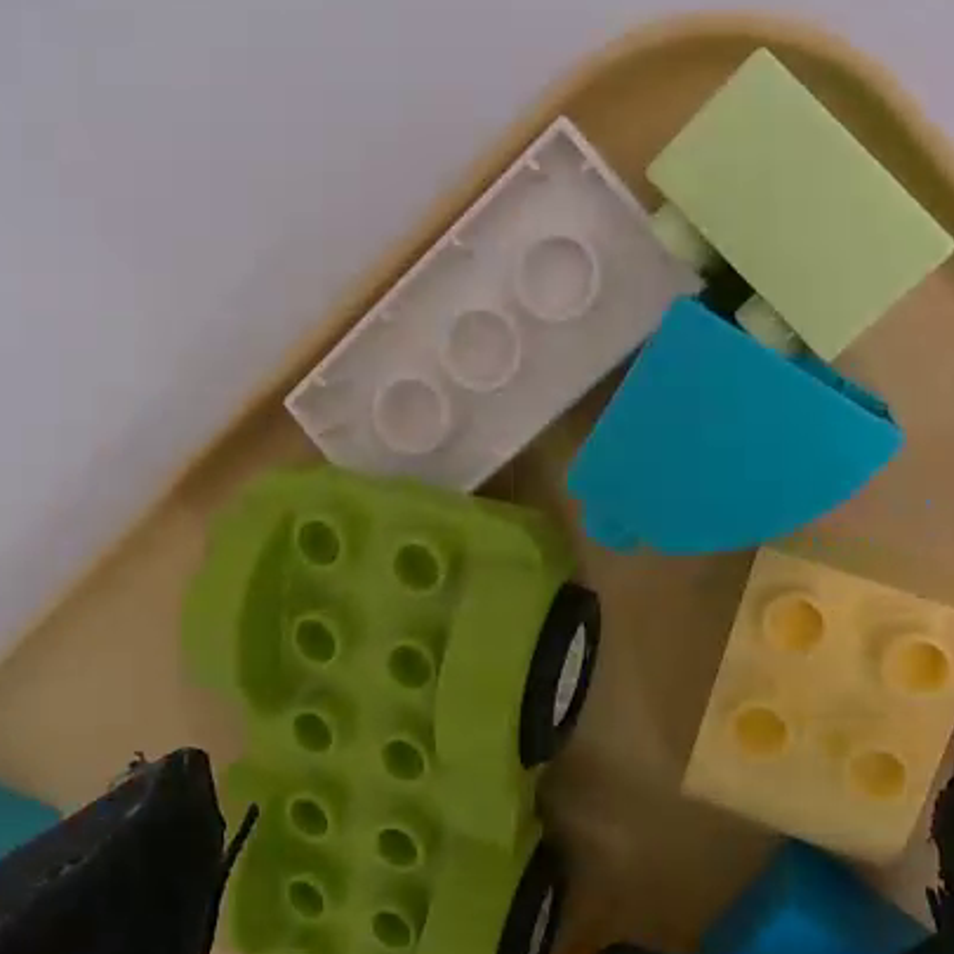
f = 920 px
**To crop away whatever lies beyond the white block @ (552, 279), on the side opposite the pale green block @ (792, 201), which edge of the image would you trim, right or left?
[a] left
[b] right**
a

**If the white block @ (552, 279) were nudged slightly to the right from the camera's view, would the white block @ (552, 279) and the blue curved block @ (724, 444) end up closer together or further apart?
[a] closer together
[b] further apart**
a

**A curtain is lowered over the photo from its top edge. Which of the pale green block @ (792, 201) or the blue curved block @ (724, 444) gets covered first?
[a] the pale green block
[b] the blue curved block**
a

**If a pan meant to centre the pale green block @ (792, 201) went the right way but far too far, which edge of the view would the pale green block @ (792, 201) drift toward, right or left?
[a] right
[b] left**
b

